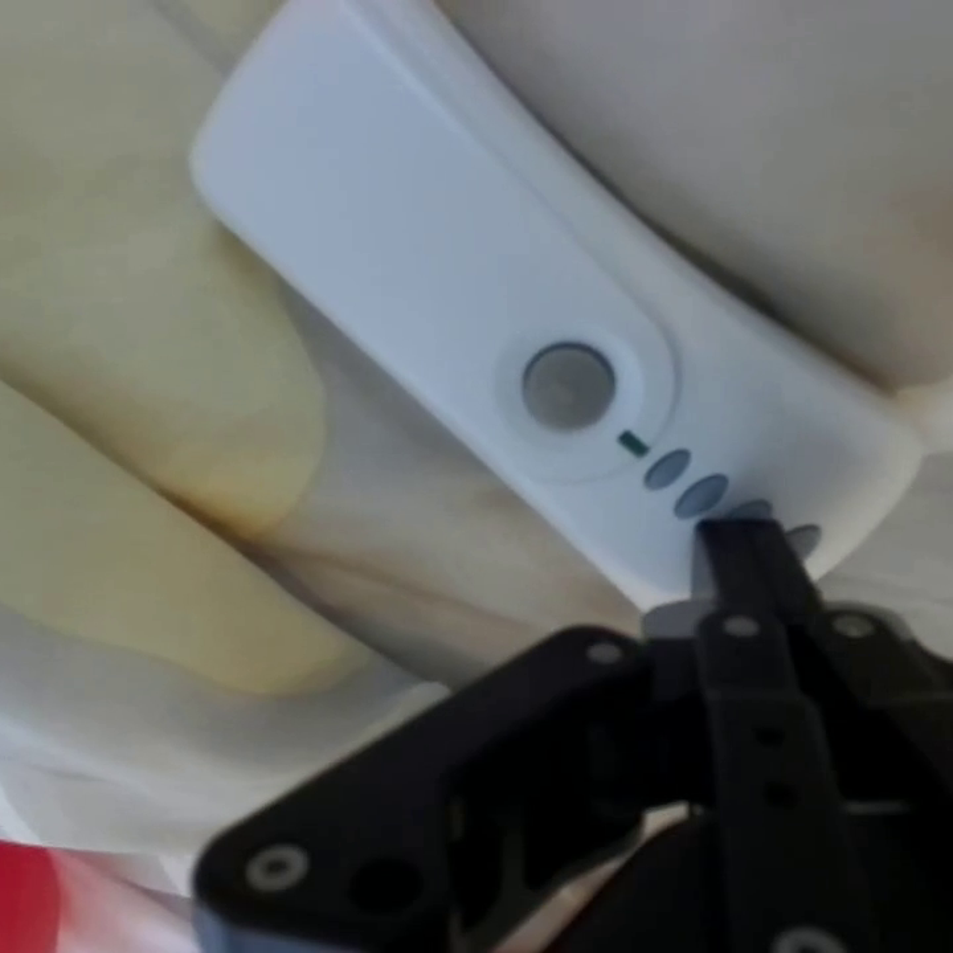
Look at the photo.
**Tell me the width of the large round grey button in the real world.**
15 mm

**From this vantage point, how far off is the large round grey button?**
156 mm

